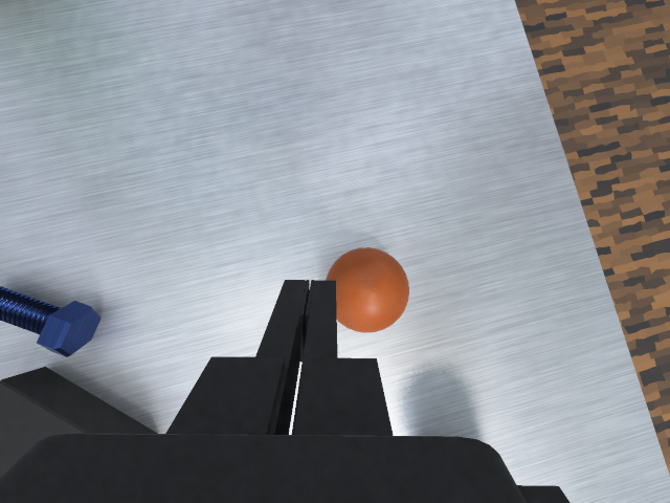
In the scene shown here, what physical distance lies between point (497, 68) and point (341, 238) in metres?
0.20

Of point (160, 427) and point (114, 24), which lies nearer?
point (160, 427)

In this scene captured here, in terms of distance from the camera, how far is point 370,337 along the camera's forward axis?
0.23 metres

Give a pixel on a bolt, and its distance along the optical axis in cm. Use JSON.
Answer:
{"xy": [57, 327], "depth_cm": 19.5}

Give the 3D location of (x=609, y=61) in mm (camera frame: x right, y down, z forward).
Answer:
(1050, -726, 1186)

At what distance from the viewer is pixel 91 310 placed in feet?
0.70

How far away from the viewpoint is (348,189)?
246 mm

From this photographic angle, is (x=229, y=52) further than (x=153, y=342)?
Yes

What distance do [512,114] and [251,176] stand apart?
0.22m

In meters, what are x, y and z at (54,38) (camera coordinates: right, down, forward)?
(-0.223, -0.170, 0.247)

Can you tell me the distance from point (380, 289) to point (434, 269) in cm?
8.0

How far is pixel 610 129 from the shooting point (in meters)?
1.16

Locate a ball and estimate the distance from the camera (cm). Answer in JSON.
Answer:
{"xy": [369, 289], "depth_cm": 18.2}

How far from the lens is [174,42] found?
25.2cm

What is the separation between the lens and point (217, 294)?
23.3 cm

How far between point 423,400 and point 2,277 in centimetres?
32.2

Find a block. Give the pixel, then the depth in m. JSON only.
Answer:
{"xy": [52, 413], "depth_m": 0.189}

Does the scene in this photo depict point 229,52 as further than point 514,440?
Yes

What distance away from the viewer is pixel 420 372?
0.23 meters

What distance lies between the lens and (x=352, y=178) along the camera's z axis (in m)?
0.25
